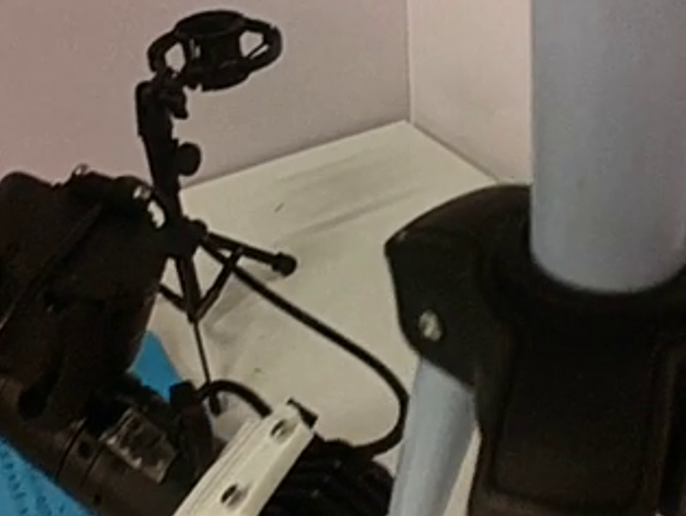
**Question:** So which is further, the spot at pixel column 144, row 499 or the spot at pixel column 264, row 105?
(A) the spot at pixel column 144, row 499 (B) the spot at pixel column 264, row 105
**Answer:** (B) the spot at pixel column 264, row 105

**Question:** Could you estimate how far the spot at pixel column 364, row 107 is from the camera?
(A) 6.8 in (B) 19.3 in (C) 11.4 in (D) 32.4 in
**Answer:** (D) 32.4 in

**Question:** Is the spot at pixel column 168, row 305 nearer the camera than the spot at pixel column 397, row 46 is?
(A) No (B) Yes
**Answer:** (B) Yes

